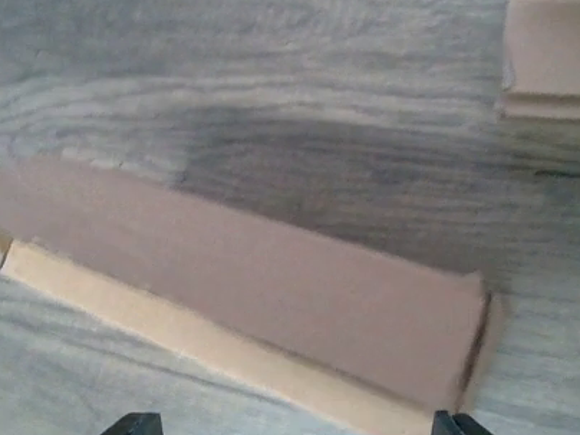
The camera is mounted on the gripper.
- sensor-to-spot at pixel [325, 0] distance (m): 0.298
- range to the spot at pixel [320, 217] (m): 0.274
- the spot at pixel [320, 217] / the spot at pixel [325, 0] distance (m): 0.116
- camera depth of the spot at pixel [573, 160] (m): 0.238
